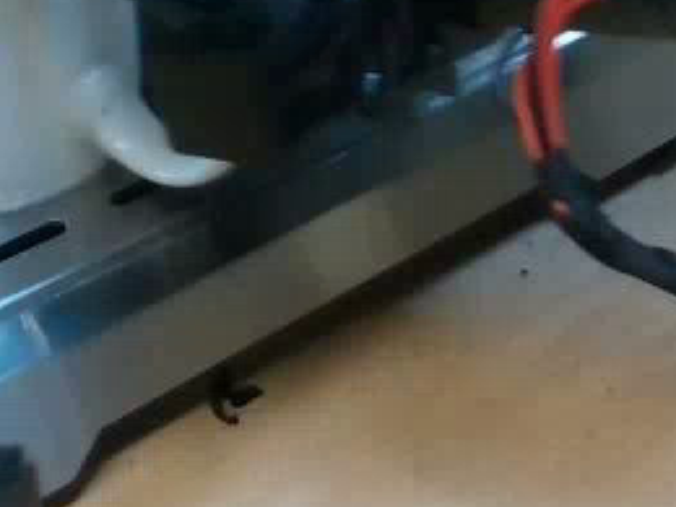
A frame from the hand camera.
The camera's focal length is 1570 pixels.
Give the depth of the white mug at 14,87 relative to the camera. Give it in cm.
34.7

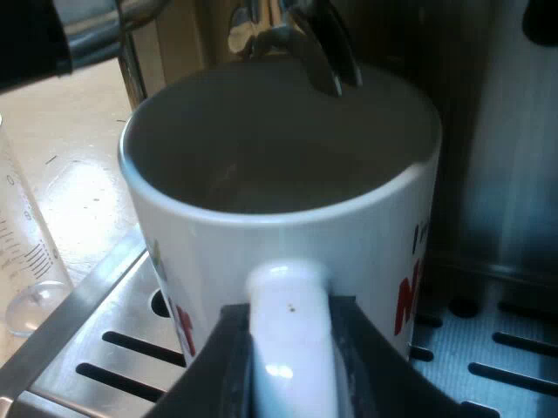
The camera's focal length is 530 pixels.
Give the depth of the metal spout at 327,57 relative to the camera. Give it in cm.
12.9

